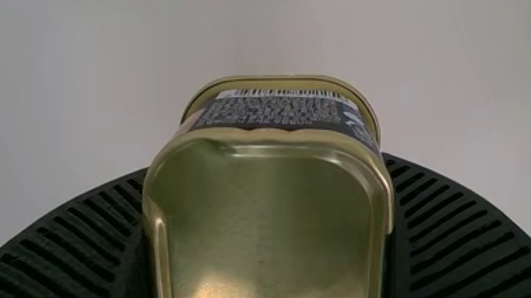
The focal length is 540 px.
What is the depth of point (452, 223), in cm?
10.4
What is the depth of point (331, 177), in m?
0.10
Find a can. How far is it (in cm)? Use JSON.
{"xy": [267, 197], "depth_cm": 10.0}
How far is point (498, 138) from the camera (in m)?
0.33
